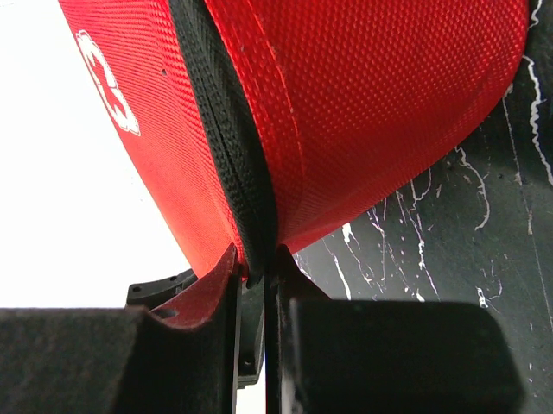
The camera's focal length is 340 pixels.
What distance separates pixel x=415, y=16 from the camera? 7.5 cm
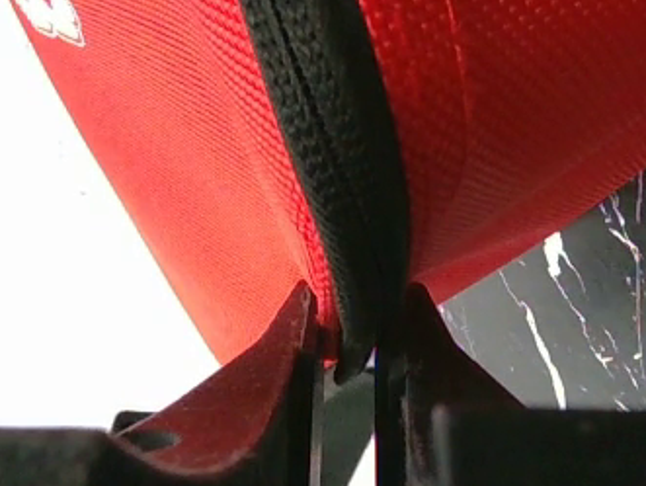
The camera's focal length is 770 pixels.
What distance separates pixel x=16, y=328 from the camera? 59.7 cm
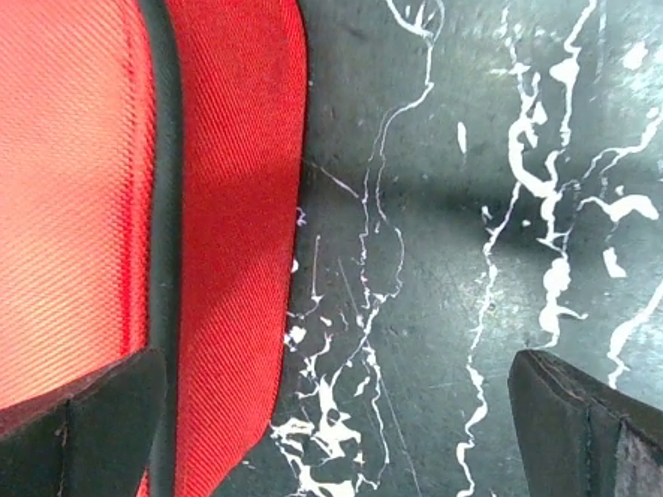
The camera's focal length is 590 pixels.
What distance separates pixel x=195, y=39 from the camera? 15.8 cm
